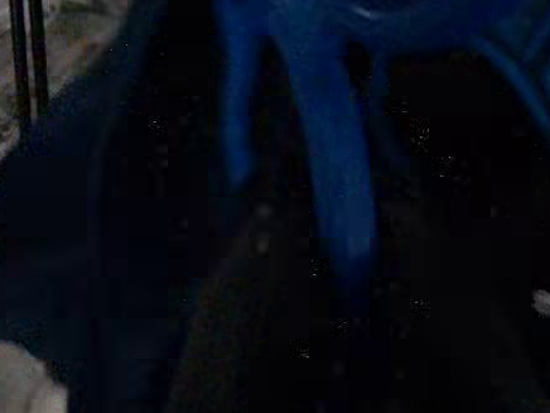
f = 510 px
For this image, determine the depth of the spot at (251,273).
Answer: About 2.4 inches.
Which object lies further away from the lens, the spot at (32,95) or the spot at (352,255)?
Answer: The spot at (32,95).
What's the z-distance of the spot at (351,161) from the camera?
Answer: About 2.9 inches.
How far does the camera sit from the spot at (423,315)?
Answer: About 2.4 inches.
Please compute the straight-line distance between the spot at (352,255) and the spot at (251,273).
Answer: About 0.6 inches.
